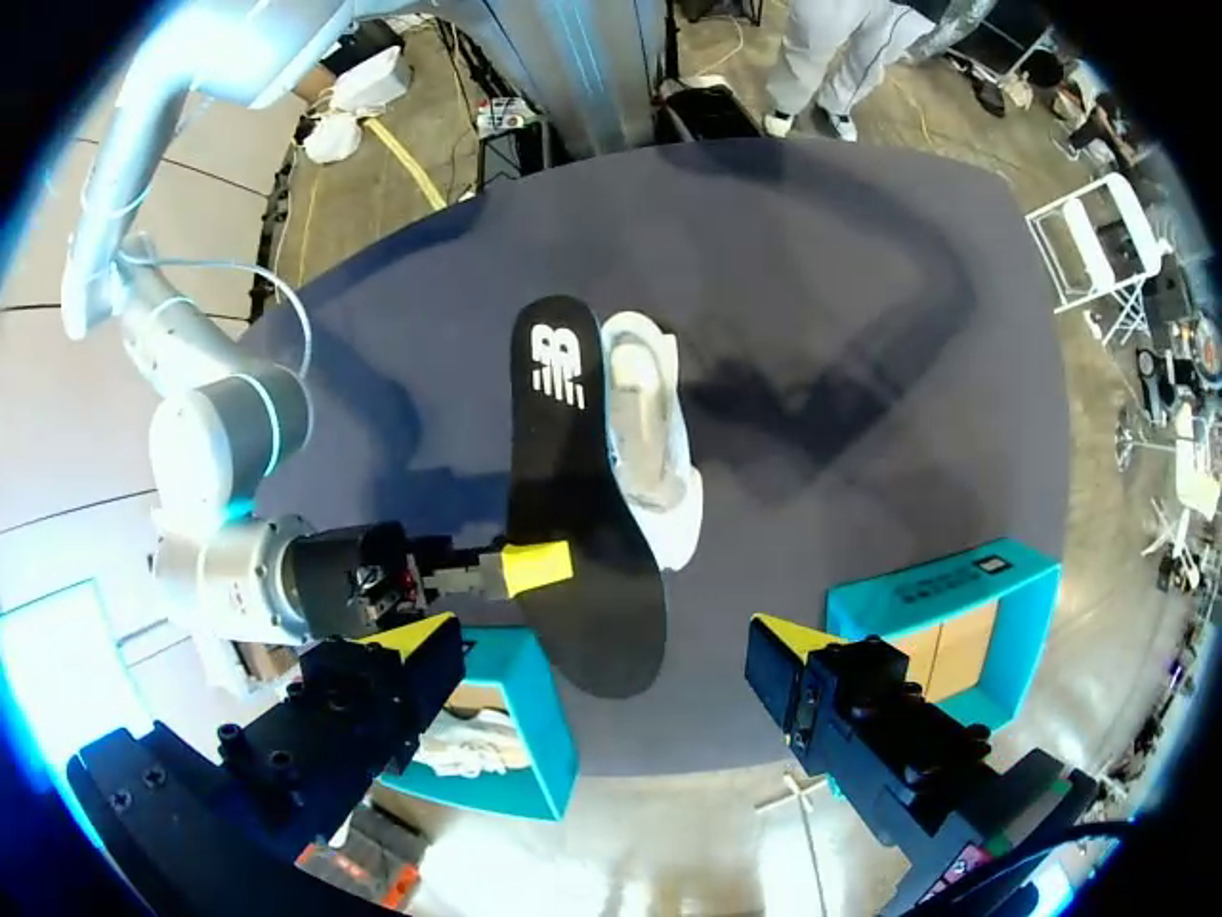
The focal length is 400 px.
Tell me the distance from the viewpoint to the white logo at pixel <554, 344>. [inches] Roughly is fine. 9
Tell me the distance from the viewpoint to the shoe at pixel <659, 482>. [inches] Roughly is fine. 15
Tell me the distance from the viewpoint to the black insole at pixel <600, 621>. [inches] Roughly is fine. 9
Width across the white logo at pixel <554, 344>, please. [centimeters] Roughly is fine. 3
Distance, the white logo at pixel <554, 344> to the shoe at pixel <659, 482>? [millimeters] 194
